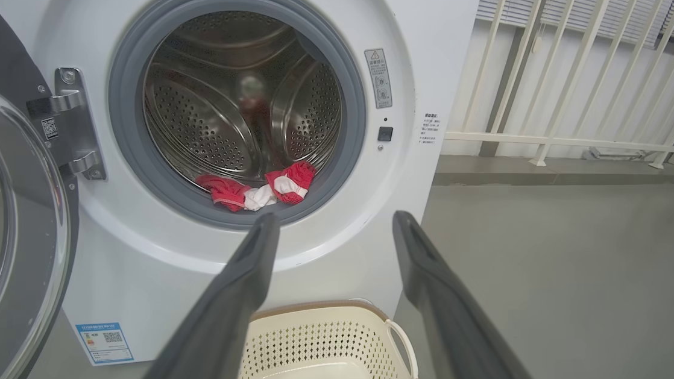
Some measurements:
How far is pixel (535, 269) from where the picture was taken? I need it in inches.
36.8 in
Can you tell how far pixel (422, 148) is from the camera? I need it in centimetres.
45.4 cm
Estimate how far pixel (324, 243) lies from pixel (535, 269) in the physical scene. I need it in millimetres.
792 mm
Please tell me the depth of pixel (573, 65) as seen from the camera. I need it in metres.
1.370 m
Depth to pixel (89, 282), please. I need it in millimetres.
425 mm
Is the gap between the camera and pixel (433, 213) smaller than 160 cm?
Yes
